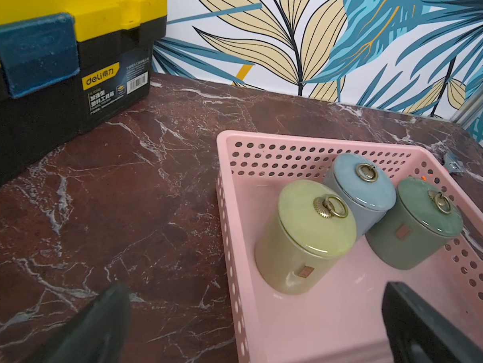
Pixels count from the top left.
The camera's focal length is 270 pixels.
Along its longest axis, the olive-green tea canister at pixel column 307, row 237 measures 11.1 cm.
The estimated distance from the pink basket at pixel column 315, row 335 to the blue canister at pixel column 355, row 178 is 15.5 cm.
